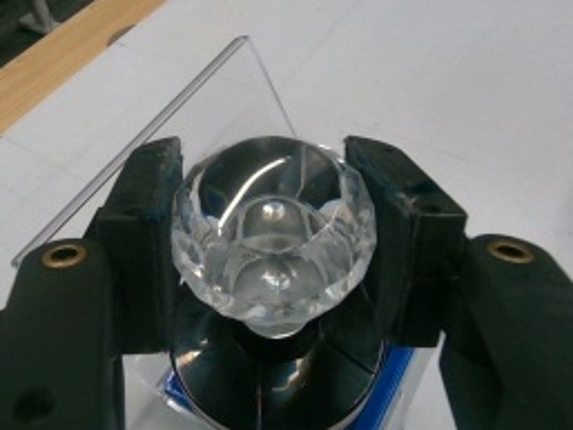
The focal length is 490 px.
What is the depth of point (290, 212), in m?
0.089
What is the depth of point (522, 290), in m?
0.067
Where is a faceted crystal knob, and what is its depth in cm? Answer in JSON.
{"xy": [273, 206], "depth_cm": 9.0}
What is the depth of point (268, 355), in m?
0.100
